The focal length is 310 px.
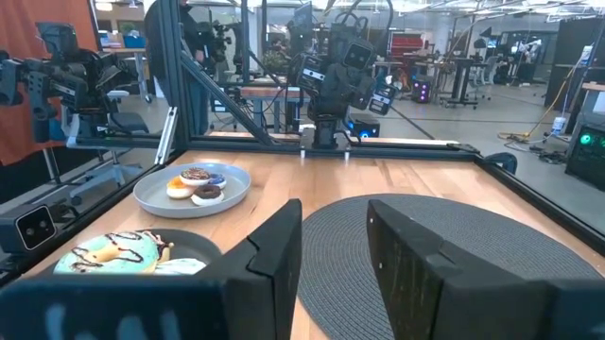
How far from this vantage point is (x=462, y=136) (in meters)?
3.15

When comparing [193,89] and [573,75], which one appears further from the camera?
[573,75]

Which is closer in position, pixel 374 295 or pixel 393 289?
pixel 393 289

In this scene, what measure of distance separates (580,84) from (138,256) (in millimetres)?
3808

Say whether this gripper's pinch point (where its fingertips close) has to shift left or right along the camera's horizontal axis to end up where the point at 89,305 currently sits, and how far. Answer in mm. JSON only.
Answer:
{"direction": "left", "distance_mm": 35}

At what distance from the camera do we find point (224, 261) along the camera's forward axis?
0.215 ft

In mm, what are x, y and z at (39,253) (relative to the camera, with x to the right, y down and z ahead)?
(-316, 101, 368)

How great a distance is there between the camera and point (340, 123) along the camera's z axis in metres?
0.75

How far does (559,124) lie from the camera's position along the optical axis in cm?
311.0

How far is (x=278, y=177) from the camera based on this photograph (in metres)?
0.63

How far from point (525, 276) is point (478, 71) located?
4465 mm

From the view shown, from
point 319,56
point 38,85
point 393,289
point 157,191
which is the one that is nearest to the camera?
point 393,289

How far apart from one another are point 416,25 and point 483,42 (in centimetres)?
89.1

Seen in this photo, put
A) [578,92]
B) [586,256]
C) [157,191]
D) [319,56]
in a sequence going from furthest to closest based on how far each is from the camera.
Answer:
[578,92] > [319,56] > [157,191] > [586,256]

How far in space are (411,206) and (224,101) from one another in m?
0.47

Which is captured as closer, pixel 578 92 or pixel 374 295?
pixel 374 295

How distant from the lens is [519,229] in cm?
45.4

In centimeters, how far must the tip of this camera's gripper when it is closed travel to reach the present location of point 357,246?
31.2

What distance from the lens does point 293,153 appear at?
29.89 inches

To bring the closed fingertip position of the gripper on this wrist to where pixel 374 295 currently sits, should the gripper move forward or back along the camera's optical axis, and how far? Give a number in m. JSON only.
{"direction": "forward", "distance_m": 0.215}

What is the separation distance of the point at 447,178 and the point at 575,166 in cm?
290.4

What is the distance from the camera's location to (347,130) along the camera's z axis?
76.0cm

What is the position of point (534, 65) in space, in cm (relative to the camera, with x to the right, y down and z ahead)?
(298.4, -133.3, 391.3)

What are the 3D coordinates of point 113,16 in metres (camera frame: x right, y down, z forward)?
(-2.081, -1.699, 3.387)

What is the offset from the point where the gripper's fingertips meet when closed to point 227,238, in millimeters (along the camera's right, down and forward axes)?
(-111, 75, 308)

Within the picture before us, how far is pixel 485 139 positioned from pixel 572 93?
1017 millimetres

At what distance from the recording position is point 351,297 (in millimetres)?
321
